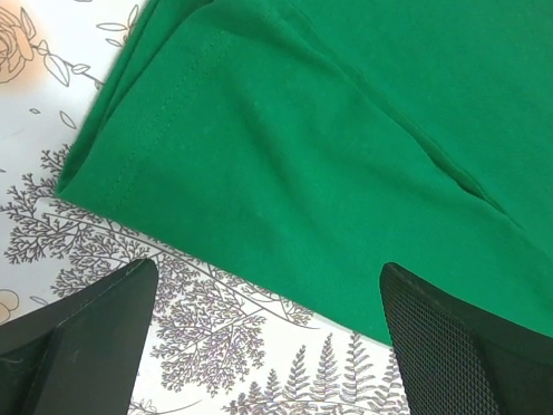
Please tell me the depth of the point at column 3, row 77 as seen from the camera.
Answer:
Somewhere near 15.1 centimeters.
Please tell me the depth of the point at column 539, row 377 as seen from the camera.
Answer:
Somewhere near 6.1 centimeters.
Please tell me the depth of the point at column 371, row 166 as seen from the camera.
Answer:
Somewhere near 22.7 centimeters.
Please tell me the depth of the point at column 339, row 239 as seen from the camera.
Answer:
Somewhere near 22.5 centimeters.
